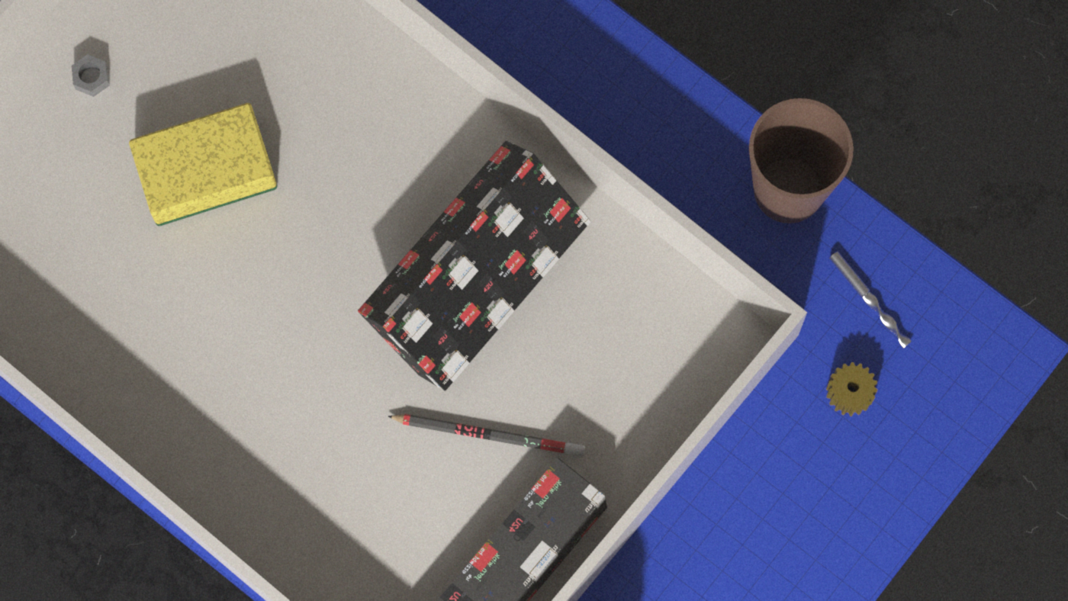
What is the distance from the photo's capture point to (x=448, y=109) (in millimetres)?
2198

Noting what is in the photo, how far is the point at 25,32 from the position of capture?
86.76 inches

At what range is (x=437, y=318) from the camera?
209.9cm

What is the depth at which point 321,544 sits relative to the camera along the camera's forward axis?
2.122 m

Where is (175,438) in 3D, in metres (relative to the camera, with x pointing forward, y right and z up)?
(2.141, -0.262, -0.101)

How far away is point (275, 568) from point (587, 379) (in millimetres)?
267

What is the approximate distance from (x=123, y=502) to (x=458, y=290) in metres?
1.017

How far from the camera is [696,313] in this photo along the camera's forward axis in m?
2.161

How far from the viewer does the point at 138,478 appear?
6.761 ft

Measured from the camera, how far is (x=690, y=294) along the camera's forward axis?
2.164m

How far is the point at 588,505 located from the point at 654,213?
21.9 centimetres

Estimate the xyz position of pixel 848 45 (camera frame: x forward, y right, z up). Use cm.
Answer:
(313.6, 33.7, 27.4)

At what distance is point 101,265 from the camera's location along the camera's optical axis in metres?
2.171

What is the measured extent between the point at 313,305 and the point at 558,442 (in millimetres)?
209
